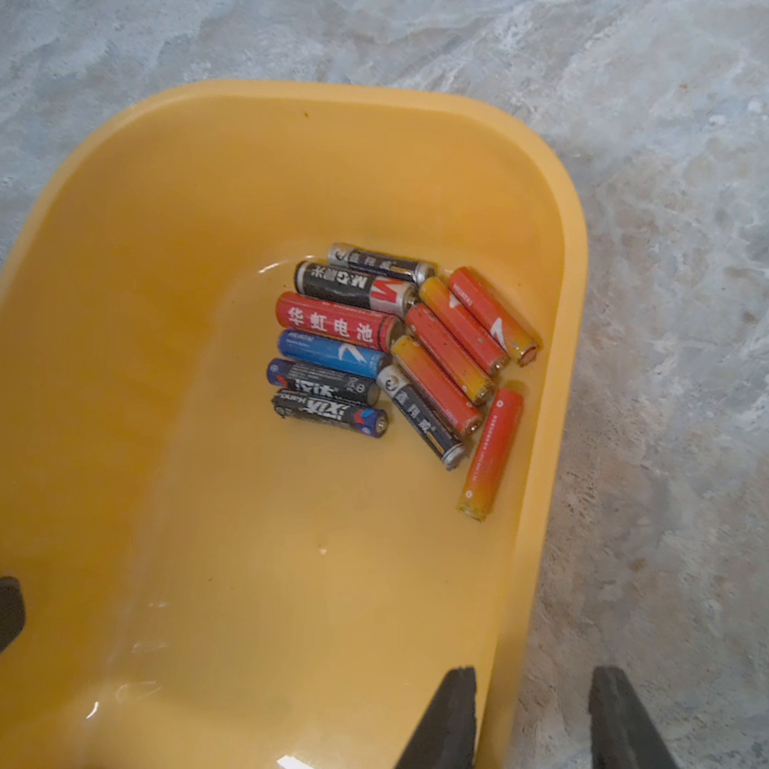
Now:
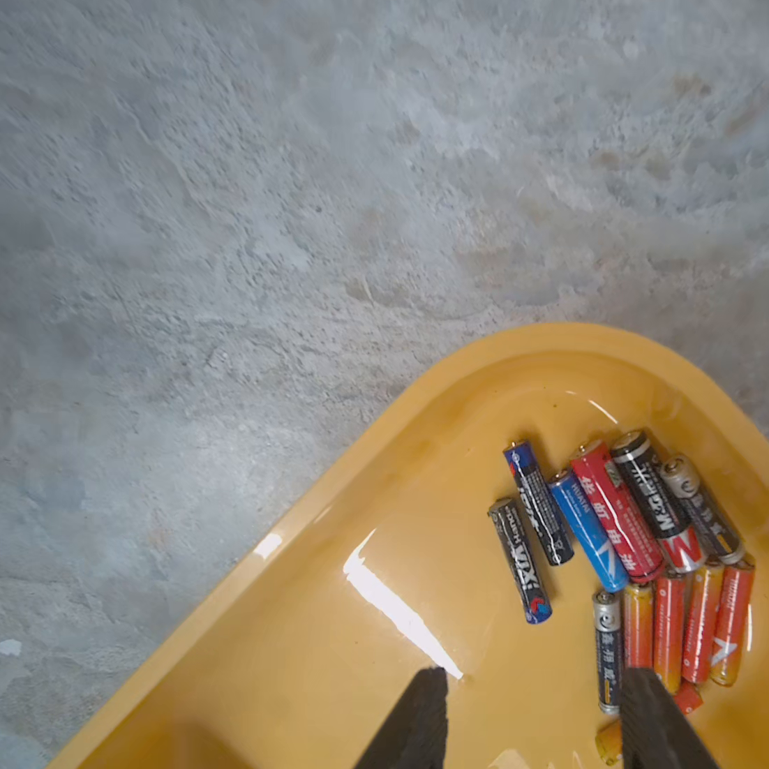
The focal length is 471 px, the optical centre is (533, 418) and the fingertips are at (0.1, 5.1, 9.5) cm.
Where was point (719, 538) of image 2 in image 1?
[394, 269]
